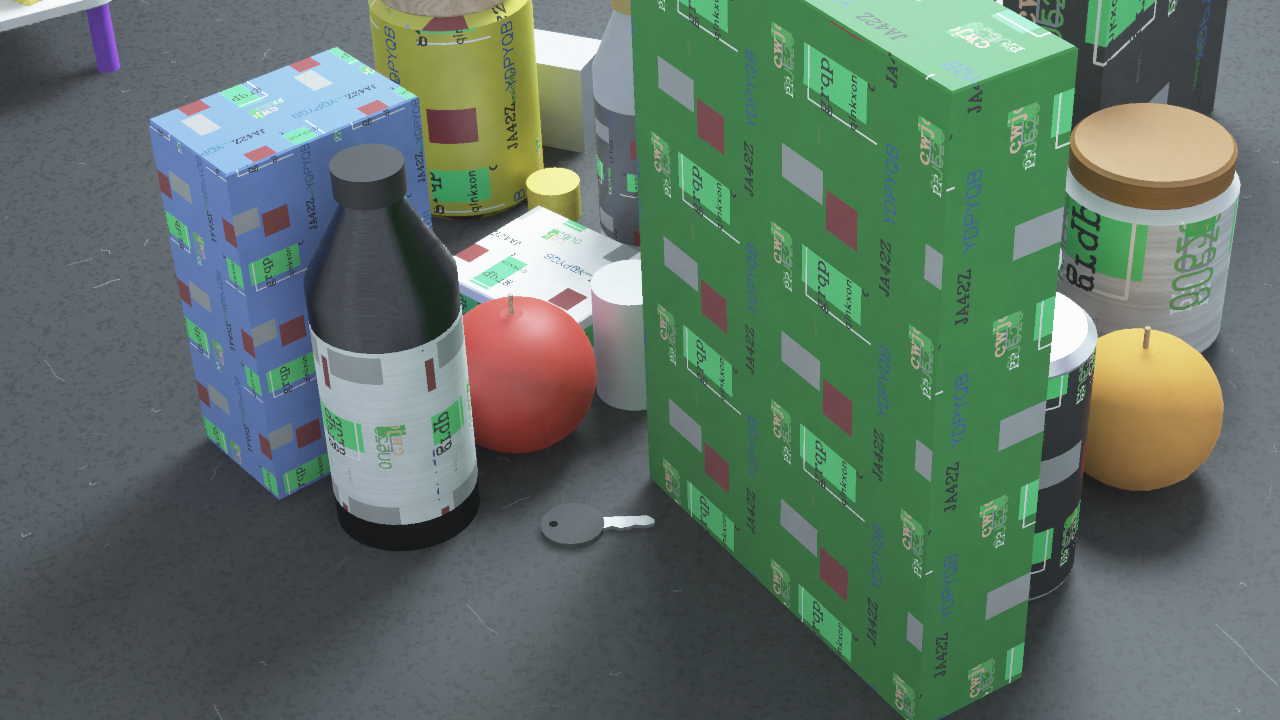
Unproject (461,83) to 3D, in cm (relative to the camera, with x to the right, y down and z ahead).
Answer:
(-9.0, -14.0, 112.4)

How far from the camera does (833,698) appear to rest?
87.8 cm

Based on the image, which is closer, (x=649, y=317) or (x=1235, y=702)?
(x=1235, y=702)

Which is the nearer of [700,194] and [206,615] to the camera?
[700,194]

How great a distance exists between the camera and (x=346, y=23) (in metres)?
1.37

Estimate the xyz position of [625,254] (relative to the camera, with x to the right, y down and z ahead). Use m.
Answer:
(-0.007, -0.052, 1.093)

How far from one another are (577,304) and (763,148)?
10.48 inches

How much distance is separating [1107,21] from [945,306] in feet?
1.21

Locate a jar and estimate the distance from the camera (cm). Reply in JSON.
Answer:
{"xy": [1150, 220], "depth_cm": 99.7}

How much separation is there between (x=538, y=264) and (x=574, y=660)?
0.25m

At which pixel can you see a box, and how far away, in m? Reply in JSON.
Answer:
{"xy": [266, 242], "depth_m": 0.921}

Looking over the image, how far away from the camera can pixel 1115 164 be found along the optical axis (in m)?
1.00

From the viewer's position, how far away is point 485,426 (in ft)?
3.22

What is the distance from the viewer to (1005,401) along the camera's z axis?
790mm

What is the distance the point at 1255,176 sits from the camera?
1.19m

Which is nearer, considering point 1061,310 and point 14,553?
point 1061,310

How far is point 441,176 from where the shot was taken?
1.16 meters

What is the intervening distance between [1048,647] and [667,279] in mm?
215

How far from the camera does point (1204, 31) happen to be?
3.896 ft
